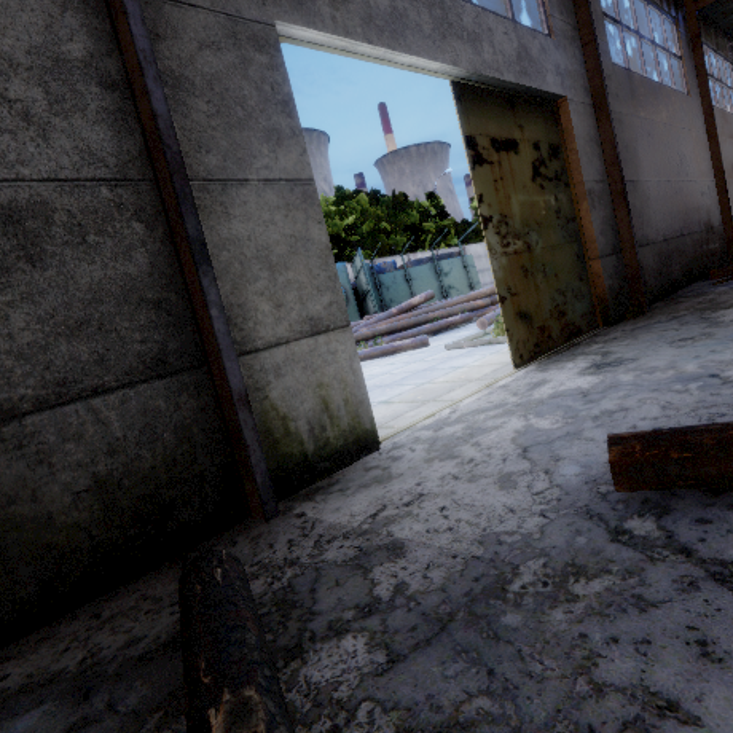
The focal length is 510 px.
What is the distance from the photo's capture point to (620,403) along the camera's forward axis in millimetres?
4211

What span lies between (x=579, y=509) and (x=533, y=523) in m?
0.27

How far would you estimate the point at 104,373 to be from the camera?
3.40 metres

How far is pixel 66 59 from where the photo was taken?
11.0 ft

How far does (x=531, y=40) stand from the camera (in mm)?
7269

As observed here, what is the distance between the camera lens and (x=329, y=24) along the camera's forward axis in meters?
4.76

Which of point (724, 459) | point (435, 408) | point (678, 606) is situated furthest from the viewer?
point (435, 408)

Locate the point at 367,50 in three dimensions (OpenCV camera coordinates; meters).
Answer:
(0.03, -3.31, 5.19)

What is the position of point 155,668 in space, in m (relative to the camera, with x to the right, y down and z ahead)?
(-0.91, 1.32, 2.42)

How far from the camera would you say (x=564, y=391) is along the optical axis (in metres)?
5.09

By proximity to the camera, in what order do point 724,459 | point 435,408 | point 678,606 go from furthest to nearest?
point 435,408, point 724,459, point 678,606

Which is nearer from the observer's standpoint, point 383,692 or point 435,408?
point 383,692

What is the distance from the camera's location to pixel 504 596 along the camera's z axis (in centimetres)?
216

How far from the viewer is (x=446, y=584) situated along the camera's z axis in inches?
93.8

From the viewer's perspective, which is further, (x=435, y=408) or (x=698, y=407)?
(x=435, y=408)

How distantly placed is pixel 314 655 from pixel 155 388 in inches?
83.7

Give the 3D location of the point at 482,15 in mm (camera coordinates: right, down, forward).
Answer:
(1560, -4696, 6454)

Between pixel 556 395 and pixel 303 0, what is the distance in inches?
174

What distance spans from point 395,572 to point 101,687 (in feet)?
4.43

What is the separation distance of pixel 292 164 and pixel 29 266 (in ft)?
7.01

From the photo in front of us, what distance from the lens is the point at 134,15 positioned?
11.1 ft

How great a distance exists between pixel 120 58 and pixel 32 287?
170 cm

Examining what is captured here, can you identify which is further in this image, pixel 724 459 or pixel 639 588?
pixel 724 459
